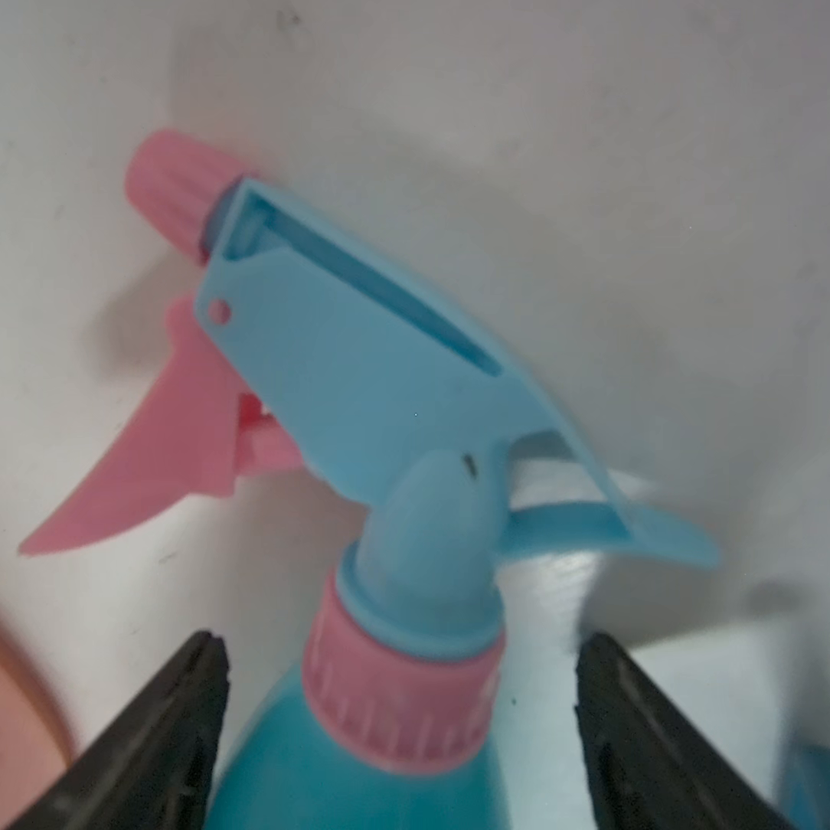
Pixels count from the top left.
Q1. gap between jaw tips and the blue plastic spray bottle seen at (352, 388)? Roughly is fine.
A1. 5 cm

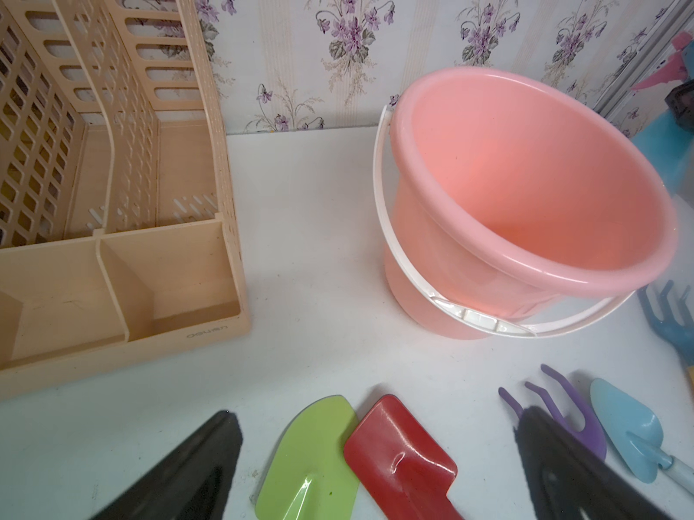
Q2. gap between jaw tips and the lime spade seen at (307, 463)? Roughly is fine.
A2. 19 cm

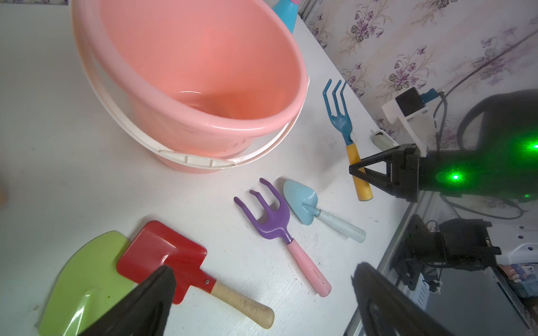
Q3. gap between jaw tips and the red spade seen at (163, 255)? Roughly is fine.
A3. 21 cm

